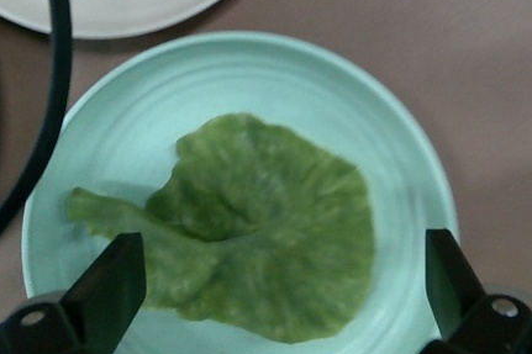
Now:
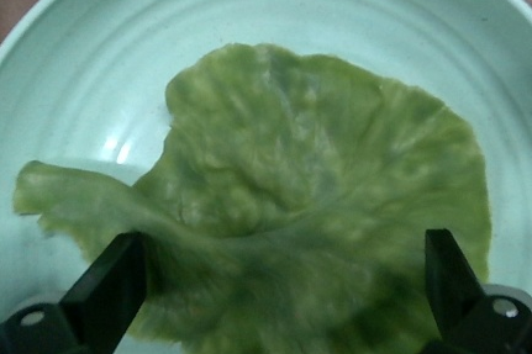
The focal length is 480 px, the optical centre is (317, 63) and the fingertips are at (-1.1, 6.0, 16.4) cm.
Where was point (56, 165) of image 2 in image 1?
[94, 193]
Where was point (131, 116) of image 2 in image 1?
[150, 151]
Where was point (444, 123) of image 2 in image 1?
[354, 180]
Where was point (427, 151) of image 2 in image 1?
[340, 197]
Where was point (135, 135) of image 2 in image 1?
[152, 163]
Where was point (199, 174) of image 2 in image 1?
[194, 195]
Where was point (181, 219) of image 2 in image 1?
[180, 222]
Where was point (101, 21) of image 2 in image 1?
[134, 91]
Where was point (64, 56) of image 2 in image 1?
[108, 112]
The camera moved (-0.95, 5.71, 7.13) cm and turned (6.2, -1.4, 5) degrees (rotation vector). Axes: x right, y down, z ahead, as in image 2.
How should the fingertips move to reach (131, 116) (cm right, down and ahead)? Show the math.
Match in image 1: (150, 151)
Lens distortion: small
Without the rotation = (150, 151) rotated by (-6.2, 1.4, -5) degrees = (169, 219)
Shift in y = 219 - 116 = 103 px
Pixels from centre = 219 - 63 = 156 px
Depth = (focal length * move down - pixels from centre * move ahead) / shift = (480 * 5.71 - 156 * 7.13) / 103 = (2740.8 - 1112.28) / 103 = 1628.52 / 103 = 15.8 cm
Right of the camera = (x - centre x) * depth / focal length = (131 - 317) * 15.8 / 480 = -6.1 cm
Down from the camera = (y - centre y) * depth / focal length = (116 - 63) * 15.8 / 480 = 1.7 cm
Offset = (right, down, depth) - fingertips = (-6.1, 1.7, 15.8) - (-1.1, 6.0, 16.4) = (-5.0, -4.3, -0.6) cm
Between the fingers? no
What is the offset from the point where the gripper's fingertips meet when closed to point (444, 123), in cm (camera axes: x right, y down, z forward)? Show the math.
Match in image 1: (354, 180)
Lens distortion: small
Without the rotation = (354, 180) rotated by (-6.2, 1.4, -5) degrees = (380, 233)
Shift in y = 233 - 123 = 110 px
Pixels from centre = 233 - 63 = 170 px
Depth = (focal length * move down - pixels from centre * move ahead) / shift = (480 * 5.71 - 170 * 7.13) / 110 = (2740.8 - 1212.1) / 110 = 1528.7 / 110 = 13.9 cm
Right of the camera = (x - centre x) * depth / focal length = (444 - 317) * 13.9 / 480 = 3.7 cm
Down from the camera = (y - centre y) * depth / focal length = (123 - 63) * 13.9 / 480 = 1.7 cm
Offset = (right, down, depth) - fingertips = (3.7, 1.7, 13.9) - (-1.1, 6.0, 16.4) = (4.8, -4.3, -2.5) cm
Between the fingers? no
